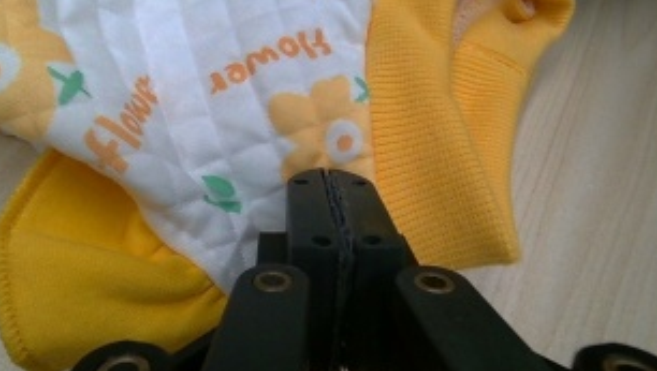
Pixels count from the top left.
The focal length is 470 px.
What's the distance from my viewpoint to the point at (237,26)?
Around 95 millimeters.
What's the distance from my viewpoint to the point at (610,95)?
Around 180 millimeters.
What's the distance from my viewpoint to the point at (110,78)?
Around 84 millimeters.
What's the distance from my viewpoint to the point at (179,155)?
Around 91 millimeters.
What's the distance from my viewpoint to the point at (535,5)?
Around 138 millimeters.
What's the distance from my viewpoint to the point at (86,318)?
Around 83 millimeters.
